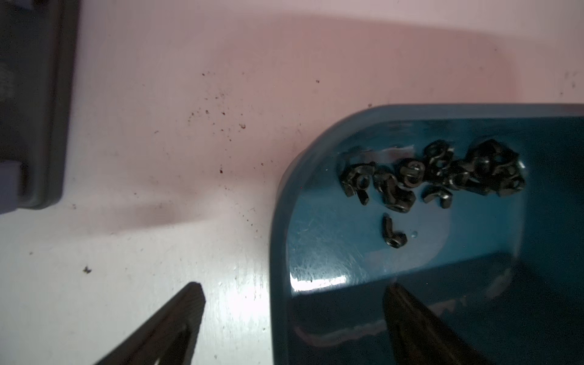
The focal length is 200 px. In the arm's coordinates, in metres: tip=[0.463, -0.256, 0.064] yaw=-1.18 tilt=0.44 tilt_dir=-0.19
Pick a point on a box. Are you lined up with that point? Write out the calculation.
Box: at (277, 221)
Where the gripper would land: (275, 250)
Offset right in the picture ≈ -0.009 m
Offset up in the picture ≈ 0.038 m
Picture right, in the arm's axes = (cos(yaw), sin(yaw)) = (cos(-1.18), sin(-1.18)) = (0.381, -0.925)
Picture up, in the arm's axes = (-sin(yaw), cos(yaw)) = (0.925, 0.381)
Move = offset right × picture right + offset up × picture up = -0.009 × (0.381, -0.925) + 0.038 × (0.925, 0.381) = (0.032, 0.023) m
Target = tip + move = (0.463, -0.256) + (0.032, 0.023) = (0.495, -0.233) m
Length of the move = √(0.032² + 0.023²) = 0.039 m
Lined up (within 0.02 m)? 0.039 ≥ 0.02, so no
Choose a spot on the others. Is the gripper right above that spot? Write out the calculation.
Others: at (435, 171)
Where the gripper would land: (275, 250)
Offset right in the picture ≈ 0.121 m
Offset up in the picture ≈ 0.051 m
Picture right, in the arm's axes = (cos(yaw), sin(yaw)) = (cos(-1.18), sin(-1.18)) = (0.381, -0.925)
Picture up, in the arm's axes = (-sin(yaw), cos(yaw)) = (0.925, 0.381)
Move = offset right × picture right + offset up × picture up = 0.121 × (0.381, -0.925) + 0.051 × (0.925, 0.381) = (0.093, -0.092) m
Target = tip + move = (0.463, -0.256) + (0.093, -0.092) = (0.556, -0.348) m
Length of the move = √(0.093² + (-0.092)²) = 0.131 m
Lined up (within 0.02 m)? 0.131 ≥ 0.02, so no
